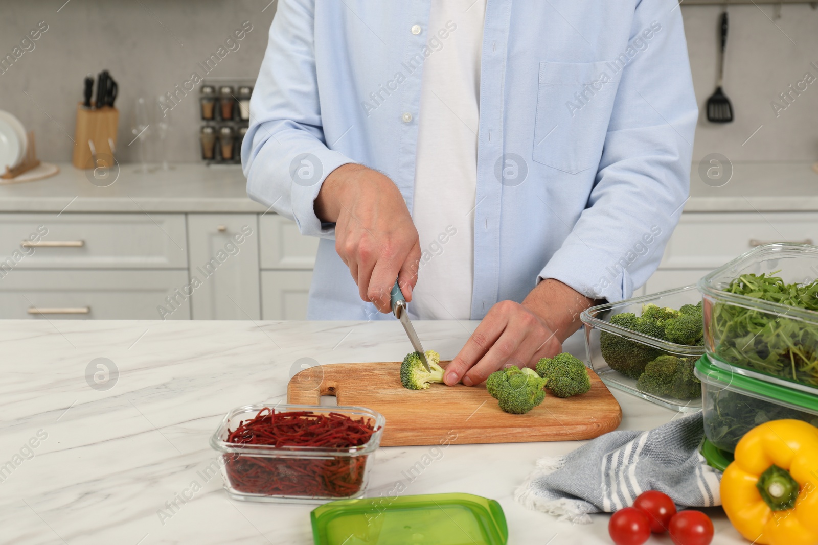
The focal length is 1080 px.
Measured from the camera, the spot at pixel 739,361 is 1.14 metres away.
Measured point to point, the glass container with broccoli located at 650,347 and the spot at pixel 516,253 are 0.44 metres apart.
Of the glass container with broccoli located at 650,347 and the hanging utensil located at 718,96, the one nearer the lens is the glass container with broccoli.
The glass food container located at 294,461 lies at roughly 1.13 metres from the camera.
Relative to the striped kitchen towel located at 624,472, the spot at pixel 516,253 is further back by 0.61 metres.
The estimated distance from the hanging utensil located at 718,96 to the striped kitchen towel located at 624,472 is 2.28 metres.
